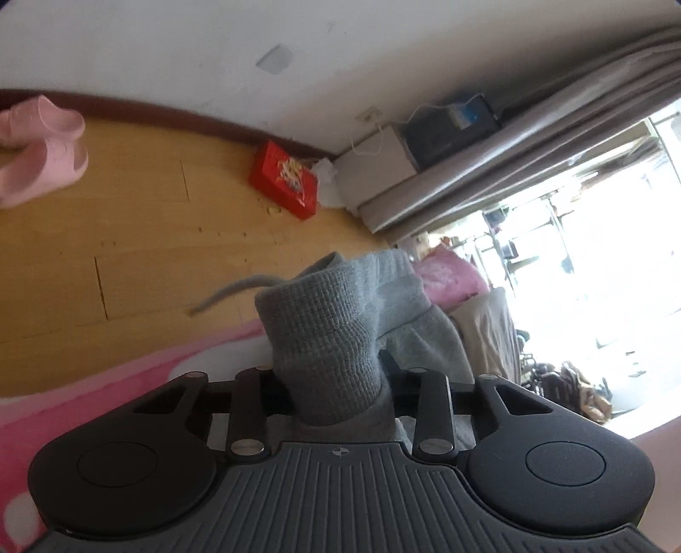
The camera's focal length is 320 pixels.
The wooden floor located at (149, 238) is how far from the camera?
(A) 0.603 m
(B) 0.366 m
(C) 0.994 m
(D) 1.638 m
(A) 0.603 m
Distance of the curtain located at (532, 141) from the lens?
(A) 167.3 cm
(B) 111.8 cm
(B) 111.8 cm
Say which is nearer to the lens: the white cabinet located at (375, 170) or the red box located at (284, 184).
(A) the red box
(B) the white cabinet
(A) the red box
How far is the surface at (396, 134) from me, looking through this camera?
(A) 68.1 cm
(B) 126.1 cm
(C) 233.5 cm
(B) 126.1 cm
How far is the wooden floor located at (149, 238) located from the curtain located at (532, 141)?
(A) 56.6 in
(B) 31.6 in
(A) 56.6 in
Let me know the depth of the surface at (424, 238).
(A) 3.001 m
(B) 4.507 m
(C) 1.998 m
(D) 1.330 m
(C) 1.998 m
